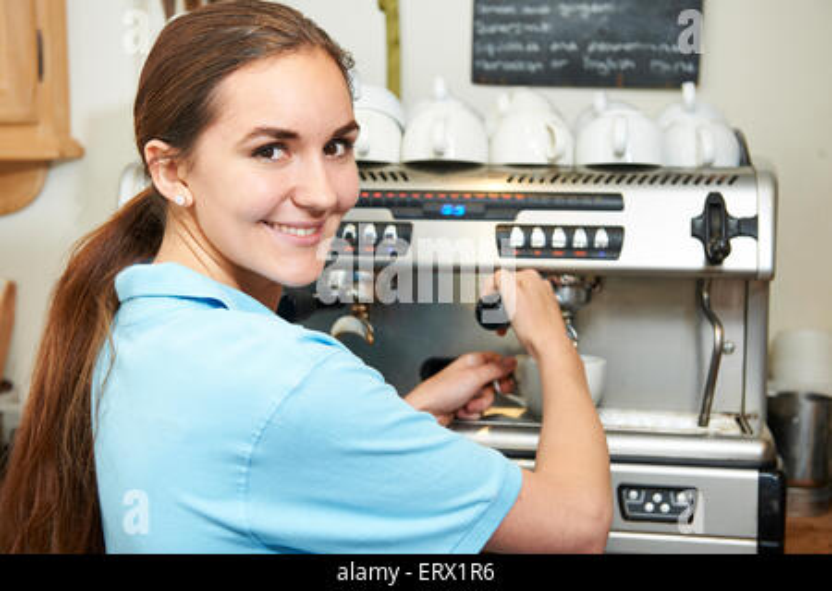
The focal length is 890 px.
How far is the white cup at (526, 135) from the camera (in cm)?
129.6
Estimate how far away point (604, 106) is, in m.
1.350
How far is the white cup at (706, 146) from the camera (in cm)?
129.1
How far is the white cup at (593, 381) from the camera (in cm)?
123.6
